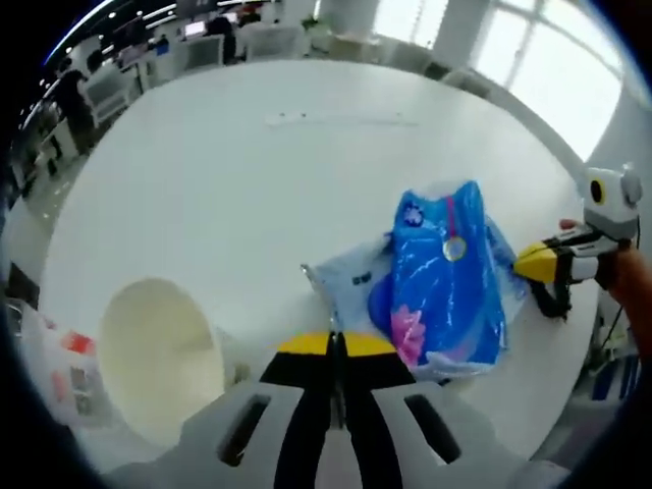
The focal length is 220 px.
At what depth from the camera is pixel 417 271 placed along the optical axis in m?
0.144

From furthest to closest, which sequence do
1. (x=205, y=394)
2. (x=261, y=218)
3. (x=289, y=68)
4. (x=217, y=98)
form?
(x=289, y=68), (x=217, y=98), (x=261, y=218), (x=205, y=394)

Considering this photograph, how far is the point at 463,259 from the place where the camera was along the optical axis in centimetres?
14.4

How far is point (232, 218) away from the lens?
0.598ft

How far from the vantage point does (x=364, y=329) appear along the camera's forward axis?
0.138 m

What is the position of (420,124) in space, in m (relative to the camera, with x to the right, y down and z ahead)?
(0.171, -0.228, 0.365)

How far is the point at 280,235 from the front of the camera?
17.9cm

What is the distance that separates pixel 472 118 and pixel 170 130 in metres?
0.812

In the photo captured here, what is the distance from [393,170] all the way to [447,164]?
0.377 feet

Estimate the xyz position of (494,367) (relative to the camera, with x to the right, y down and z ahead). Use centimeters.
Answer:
(14.6, 11.7, 13.0)

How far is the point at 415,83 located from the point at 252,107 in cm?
68.3

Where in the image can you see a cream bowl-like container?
(153,357)

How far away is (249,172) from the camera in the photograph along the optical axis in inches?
8.58

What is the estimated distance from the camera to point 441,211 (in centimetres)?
16.3

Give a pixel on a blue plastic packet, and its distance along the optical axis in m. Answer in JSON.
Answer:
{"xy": [448, 280], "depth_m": 0.139}

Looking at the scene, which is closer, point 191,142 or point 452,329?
point 452,329

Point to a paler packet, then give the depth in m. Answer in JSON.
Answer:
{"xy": [351, 280], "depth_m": 0.154}

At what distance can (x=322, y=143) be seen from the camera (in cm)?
26.7

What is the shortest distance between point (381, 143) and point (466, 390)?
1.040 ft

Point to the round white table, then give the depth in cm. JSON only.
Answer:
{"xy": [255, 173], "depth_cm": 21.8}

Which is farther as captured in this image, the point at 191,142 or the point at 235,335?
the point at 191,142
